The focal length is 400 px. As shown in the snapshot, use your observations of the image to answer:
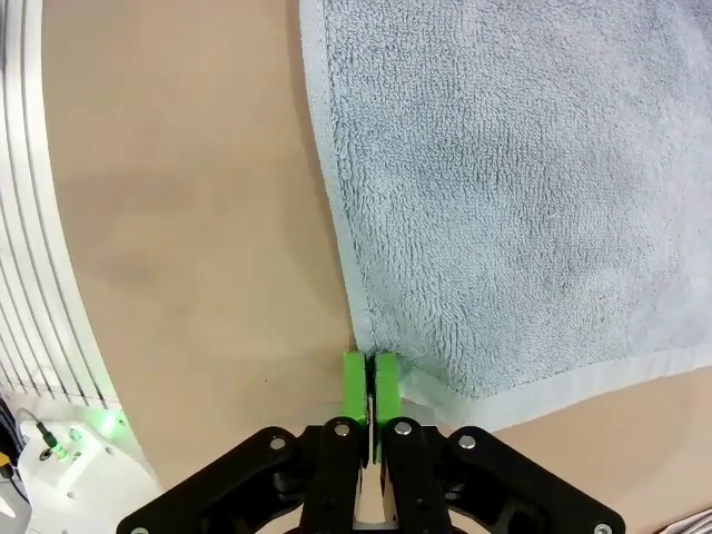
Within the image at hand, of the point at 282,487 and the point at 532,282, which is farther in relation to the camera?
the point at 532,282

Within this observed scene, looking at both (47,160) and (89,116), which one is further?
(47,160)

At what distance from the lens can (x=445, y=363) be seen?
0.464 feet

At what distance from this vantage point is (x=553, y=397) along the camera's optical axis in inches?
5.92

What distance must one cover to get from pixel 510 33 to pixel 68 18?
162 millimetres

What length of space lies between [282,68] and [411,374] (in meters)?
0.114

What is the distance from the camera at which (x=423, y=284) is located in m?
0.134

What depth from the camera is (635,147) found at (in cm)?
11.8

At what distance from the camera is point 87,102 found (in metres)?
0.118

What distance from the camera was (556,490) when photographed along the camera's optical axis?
0.251 ft

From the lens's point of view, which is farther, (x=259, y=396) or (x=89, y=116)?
(x=259, y=396)

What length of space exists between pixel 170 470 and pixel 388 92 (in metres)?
0.218

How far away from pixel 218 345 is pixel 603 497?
24.9cm

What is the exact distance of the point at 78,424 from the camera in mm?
357

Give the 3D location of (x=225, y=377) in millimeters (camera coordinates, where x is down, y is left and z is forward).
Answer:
(44, 56, 163)

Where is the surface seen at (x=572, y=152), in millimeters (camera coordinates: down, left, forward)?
(-42, -74, 121)

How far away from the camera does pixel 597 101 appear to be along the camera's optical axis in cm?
11.3
